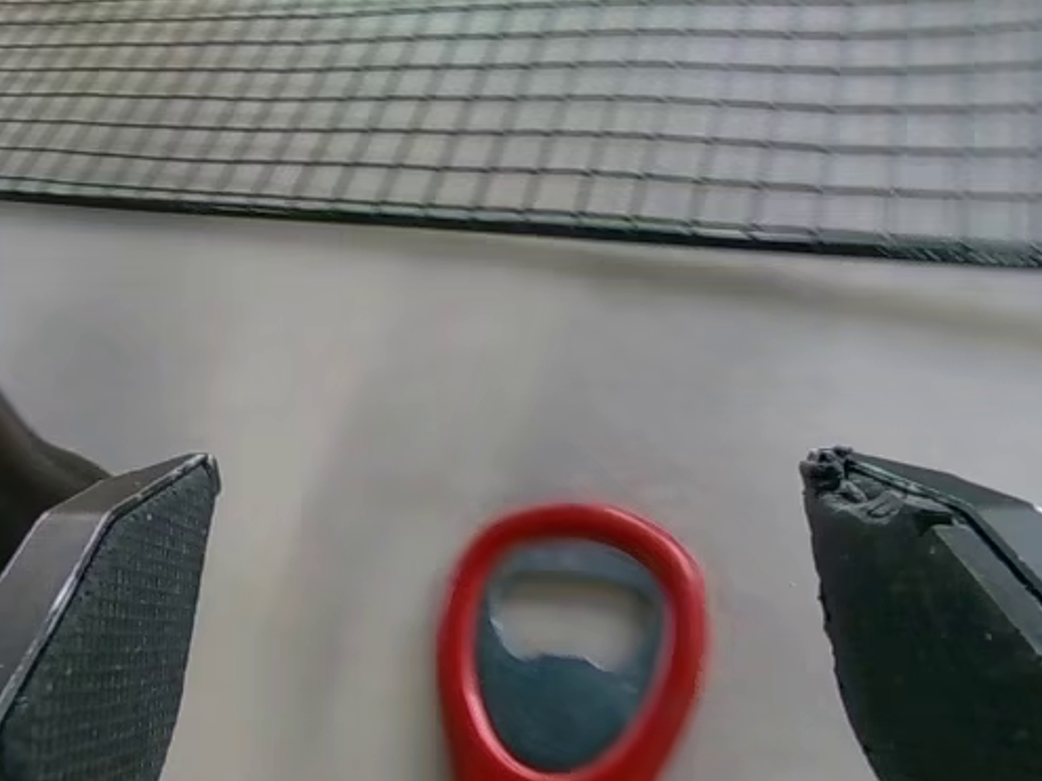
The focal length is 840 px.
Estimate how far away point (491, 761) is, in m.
0.142
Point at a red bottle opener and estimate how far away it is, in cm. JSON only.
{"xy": [558, 739], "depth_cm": 14.2}
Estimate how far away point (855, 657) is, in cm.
8.7
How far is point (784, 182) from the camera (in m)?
0.190
